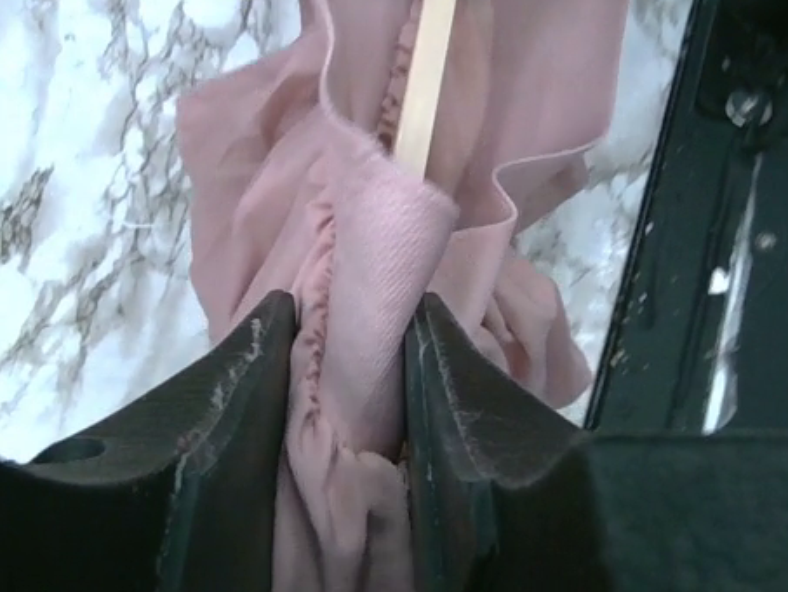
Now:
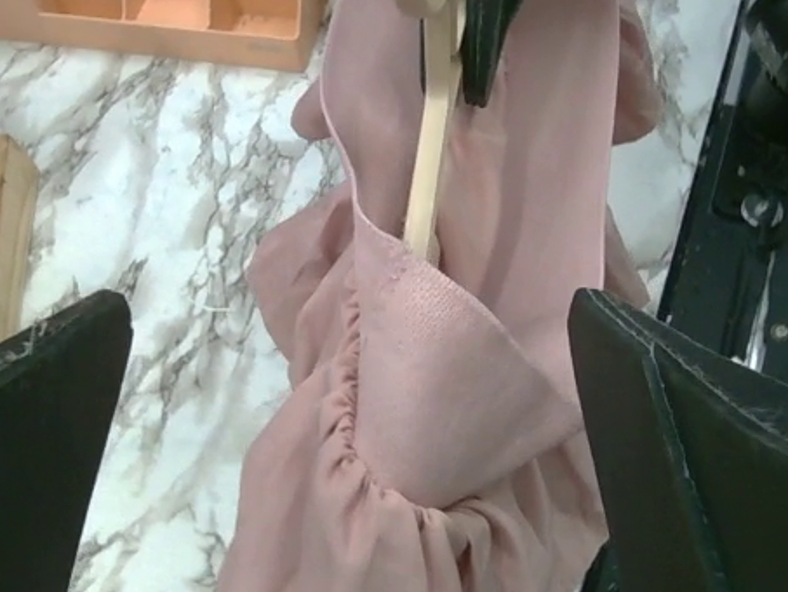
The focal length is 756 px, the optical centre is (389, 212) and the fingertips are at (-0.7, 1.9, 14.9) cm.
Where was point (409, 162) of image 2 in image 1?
[397, 46]
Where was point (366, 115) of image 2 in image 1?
out of view
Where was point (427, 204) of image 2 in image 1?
[428, 103]
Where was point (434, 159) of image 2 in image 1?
[440, 44]
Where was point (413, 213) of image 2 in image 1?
[409, 113]
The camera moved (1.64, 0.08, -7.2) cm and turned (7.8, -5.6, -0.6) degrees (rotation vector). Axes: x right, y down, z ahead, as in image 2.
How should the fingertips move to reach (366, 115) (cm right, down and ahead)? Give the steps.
Match in image 1: out of view, so can't triangulate
Depth ≈ 23.1 cm
Right of the camera = (x − centre x) × depth / focal length = (366 − 389) × 23.1 / 756 = -0.7 cm
Down from the camera = (y − centre y) × depth / focal length = (115 − 212) × 23.1 / 756 = -3.0 cm
Offset = (right, down, depth) − fingertips = (-0.7, -3.0, 23.1) − (-0.7, 1.9, 14.9) = (0.0, -4.9, 8.2) cm
Would closing now pinch that exact spot? no
